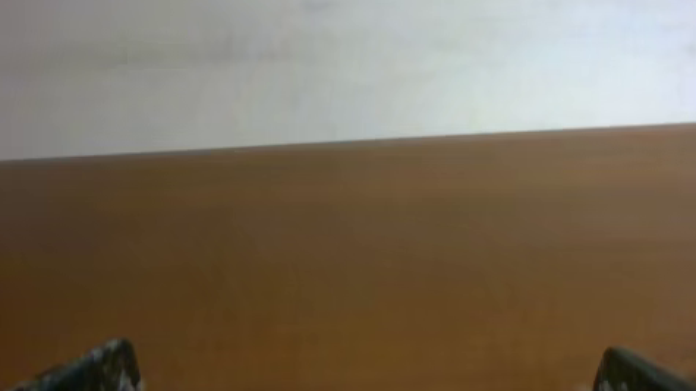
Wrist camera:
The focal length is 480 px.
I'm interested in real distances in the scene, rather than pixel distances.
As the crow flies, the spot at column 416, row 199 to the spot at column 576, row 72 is 278 mm.
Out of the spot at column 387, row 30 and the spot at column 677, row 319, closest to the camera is the spot at column 677, row 319.
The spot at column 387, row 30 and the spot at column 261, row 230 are 277 mm apart.
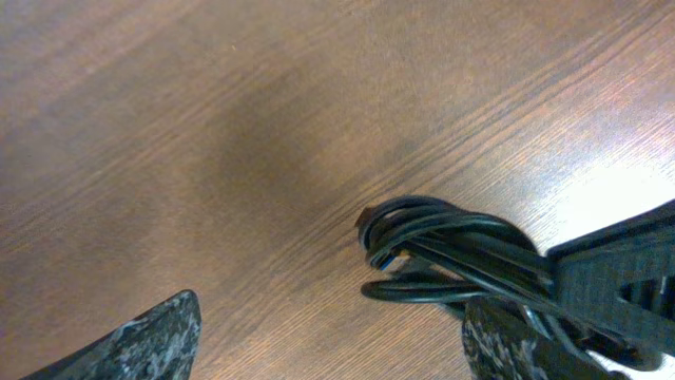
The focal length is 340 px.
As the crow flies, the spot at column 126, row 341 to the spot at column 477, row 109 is 305 mm.
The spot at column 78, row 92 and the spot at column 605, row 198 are 476 mm apart.
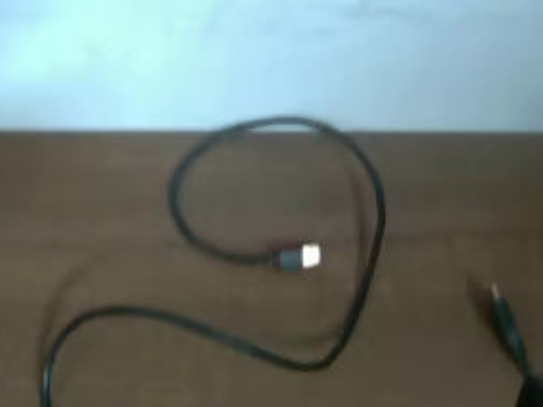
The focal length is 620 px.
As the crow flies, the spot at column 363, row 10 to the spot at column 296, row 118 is 122 mm.
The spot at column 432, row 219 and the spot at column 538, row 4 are 173 mm apart.
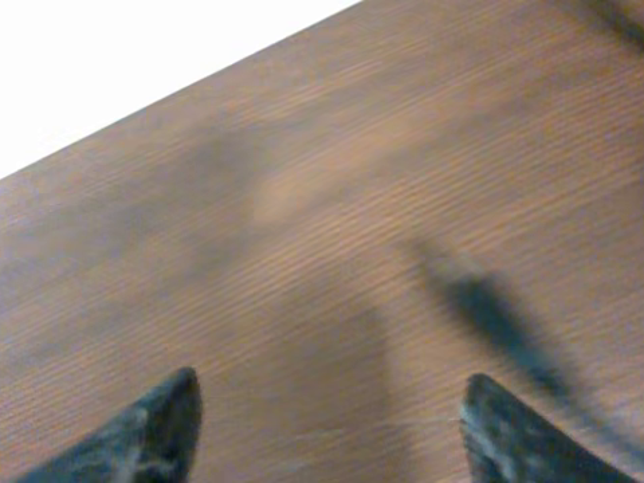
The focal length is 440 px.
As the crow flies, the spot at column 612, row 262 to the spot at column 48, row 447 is 209 mm.
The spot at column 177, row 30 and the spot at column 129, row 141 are 59 mm apart.
